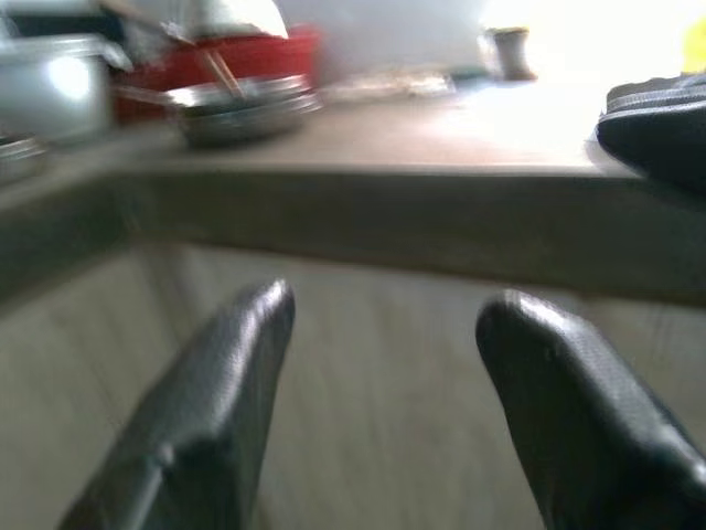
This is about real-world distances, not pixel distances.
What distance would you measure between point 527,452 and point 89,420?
48.5 cm

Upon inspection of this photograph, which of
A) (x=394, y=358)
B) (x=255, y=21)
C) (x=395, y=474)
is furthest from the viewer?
(x=255, y=21)

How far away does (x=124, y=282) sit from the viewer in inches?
18.09

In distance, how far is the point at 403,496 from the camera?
1.837 feet

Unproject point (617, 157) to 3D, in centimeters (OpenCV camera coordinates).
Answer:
(17.0, -7.0, 29.2)

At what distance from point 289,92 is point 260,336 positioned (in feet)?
1.41

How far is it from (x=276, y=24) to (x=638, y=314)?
70.7 cm

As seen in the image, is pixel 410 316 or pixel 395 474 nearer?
pixel 410 316

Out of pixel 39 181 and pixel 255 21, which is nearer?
pixel 39 181

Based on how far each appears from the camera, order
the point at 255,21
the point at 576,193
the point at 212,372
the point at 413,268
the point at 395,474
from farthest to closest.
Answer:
the point at 255,21 → the point at 395,474 → the point at 413,268 → the point at 576,193 → the point at 212,372

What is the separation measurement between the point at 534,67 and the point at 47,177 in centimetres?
63.8

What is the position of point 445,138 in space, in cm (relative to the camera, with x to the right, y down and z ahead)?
(8.3, -11.7, 41.8)

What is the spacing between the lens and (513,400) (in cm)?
8.6

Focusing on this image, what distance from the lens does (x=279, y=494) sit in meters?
0.72

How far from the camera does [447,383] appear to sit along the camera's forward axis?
0.44m

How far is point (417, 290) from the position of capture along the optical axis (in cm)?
40.3

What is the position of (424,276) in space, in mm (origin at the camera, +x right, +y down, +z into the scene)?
(59, 10, 390)

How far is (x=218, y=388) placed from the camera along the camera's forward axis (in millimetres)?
62

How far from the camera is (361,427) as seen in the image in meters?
0.54

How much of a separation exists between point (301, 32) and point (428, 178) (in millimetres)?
559

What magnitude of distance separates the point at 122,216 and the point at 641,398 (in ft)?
1.58

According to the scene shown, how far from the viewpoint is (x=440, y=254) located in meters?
0.36
